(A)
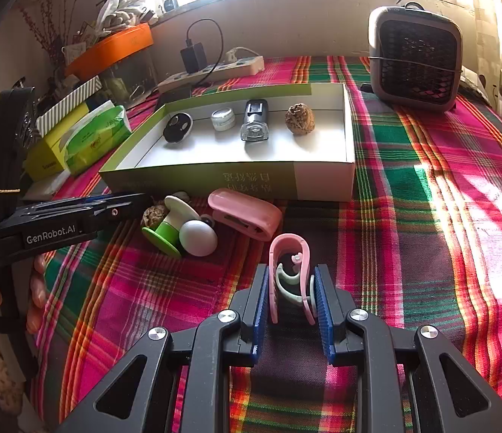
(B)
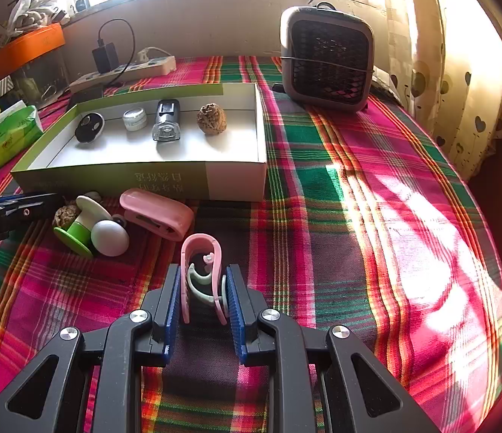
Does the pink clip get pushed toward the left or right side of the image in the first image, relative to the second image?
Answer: Right.
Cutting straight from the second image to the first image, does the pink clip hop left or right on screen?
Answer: Right.
